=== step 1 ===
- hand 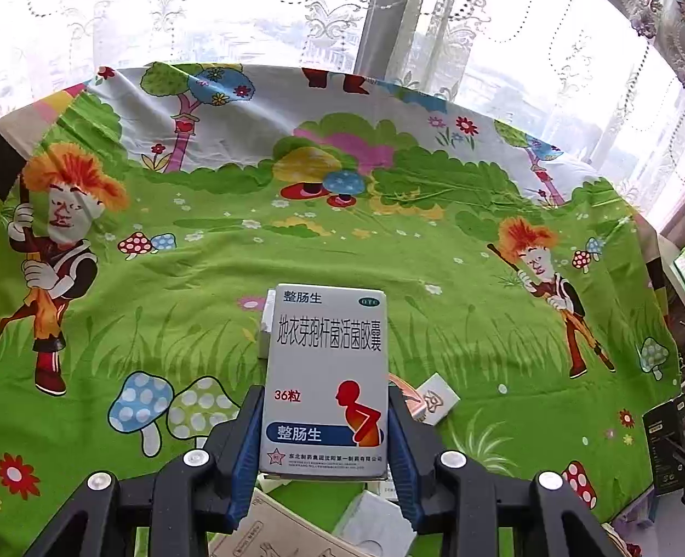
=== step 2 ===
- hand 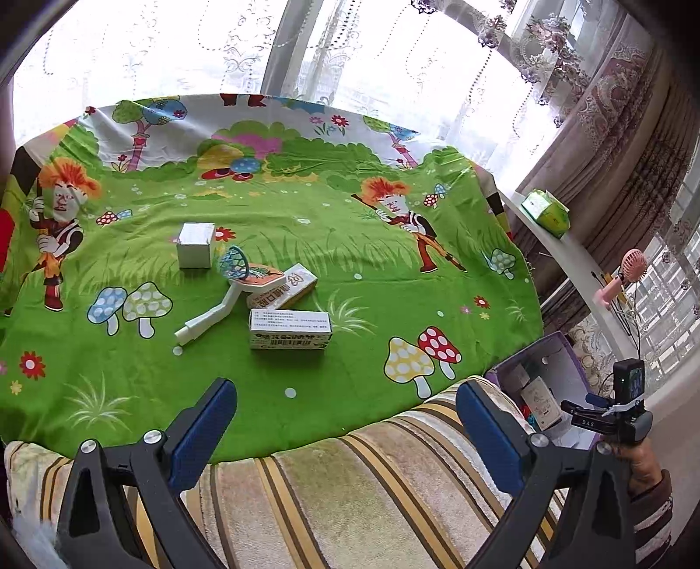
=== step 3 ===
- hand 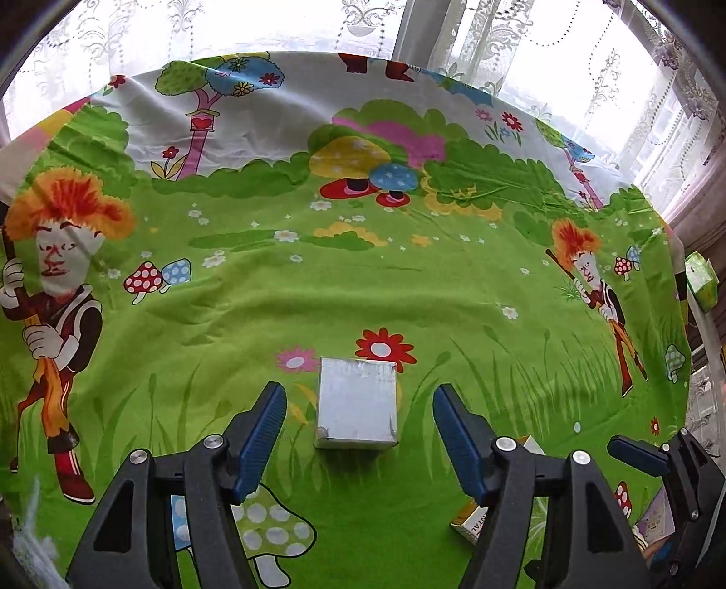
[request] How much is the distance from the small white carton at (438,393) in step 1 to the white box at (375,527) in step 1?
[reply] I'd say 12.3 cm.
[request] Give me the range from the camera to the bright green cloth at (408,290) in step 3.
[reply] It's roughly 21.9 cm from the lens.
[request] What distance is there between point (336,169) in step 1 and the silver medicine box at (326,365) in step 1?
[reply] Best guess: 37.5 cm.
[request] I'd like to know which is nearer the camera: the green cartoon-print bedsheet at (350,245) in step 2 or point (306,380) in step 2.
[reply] I'd say point (306,380) in step 2.
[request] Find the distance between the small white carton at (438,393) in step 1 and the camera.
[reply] Depth: 24.5 cm.
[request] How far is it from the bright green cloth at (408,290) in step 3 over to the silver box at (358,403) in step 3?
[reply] ~11.4 cm
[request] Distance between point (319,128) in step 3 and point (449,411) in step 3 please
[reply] Estimated: 29.7 cm.
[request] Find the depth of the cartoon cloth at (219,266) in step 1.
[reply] It's roughly 30.5 cm from the lens.
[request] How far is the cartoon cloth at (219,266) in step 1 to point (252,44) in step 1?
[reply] Roughly 37.3 cm.
